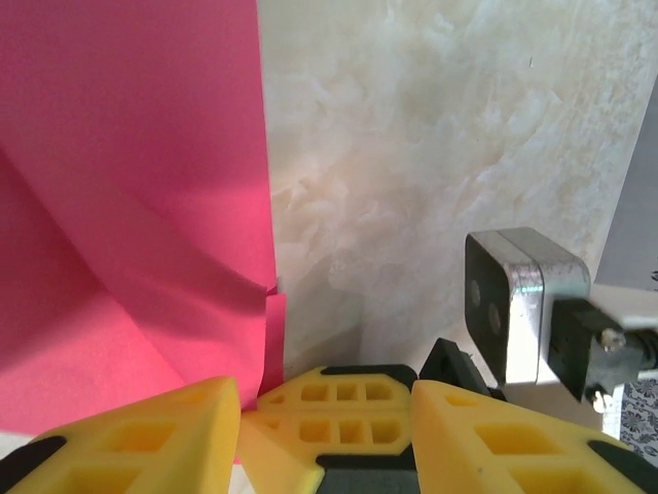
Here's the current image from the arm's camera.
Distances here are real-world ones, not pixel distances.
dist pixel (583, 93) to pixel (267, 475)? Roughly 30.7 cm in a straight line.
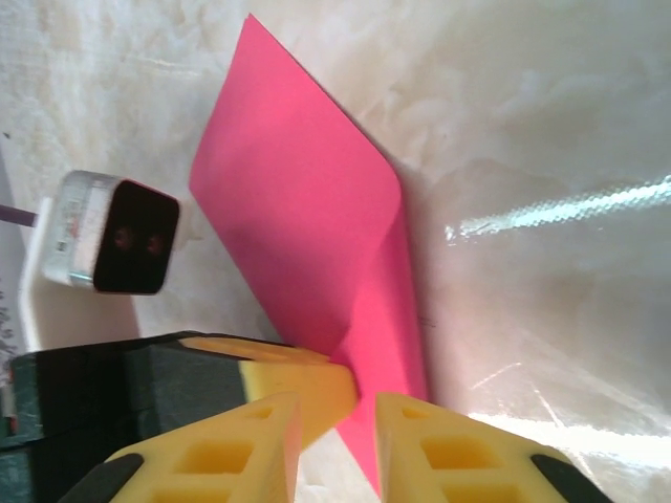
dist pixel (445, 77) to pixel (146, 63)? Roughly 19.6 cm in a straight line.
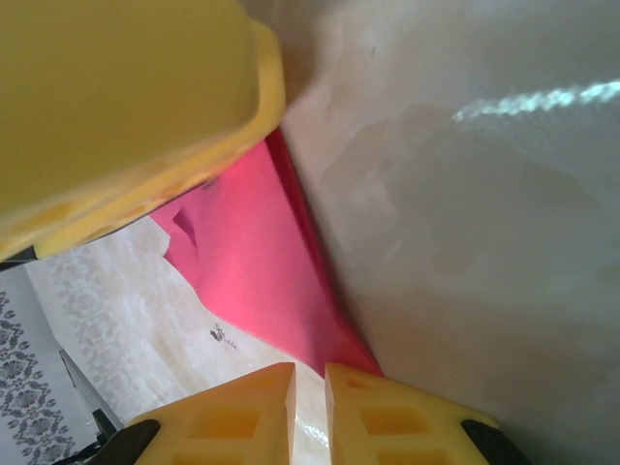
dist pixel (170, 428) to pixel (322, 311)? Roughly 3.6 cm in a straight line.
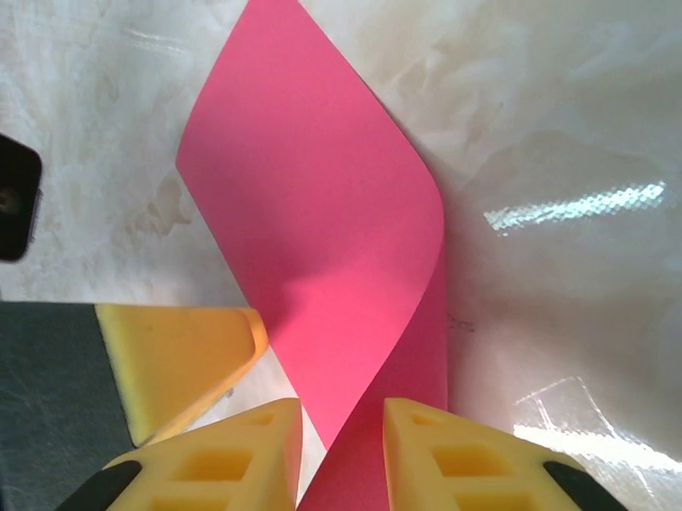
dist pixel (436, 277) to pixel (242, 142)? Roughly 9.5 cm in a straight line.
